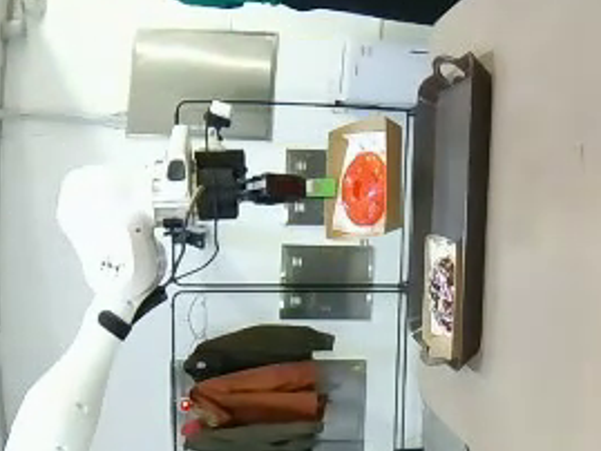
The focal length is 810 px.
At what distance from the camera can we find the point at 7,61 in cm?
450.5

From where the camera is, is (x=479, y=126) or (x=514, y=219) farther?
(x=479, y=126)

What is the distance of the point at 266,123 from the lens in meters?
4.535

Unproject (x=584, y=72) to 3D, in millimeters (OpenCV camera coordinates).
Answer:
(243, -140, 674)

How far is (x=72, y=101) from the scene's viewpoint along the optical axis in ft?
14.772

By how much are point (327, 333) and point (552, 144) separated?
12.768 ft

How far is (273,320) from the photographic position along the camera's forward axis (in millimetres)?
4557

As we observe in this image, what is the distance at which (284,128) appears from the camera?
178.50 inches

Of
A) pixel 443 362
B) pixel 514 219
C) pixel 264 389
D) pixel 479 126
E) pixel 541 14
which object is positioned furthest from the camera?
pixel 264 389

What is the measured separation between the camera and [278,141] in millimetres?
4528

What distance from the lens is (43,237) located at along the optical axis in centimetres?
446.6

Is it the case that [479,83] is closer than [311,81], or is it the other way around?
[479,83]

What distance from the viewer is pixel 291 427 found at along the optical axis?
4447 mm

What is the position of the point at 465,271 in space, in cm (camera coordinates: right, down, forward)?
(19.3, 5.2, 93.3)

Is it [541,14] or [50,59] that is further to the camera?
[50,59]

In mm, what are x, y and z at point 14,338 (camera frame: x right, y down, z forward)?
(-1656, 595, 4444)

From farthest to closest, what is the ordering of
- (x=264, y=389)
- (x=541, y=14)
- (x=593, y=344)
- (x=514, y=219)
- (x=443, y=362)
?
(x=264, y=389), (x=443, y=362), (x=514, y=219), (x=541, y=14), (x=593, y=344)

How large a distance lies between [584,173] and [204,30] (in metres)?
4.110

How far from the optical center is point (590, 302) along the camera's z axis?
0.647 meters

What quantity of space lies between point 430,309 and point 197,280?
3562mm

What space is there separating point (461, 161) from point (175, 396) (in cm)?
372.6

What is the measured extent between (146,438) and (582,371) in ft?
13.521

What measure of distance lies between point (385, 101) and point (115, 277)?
3577mm
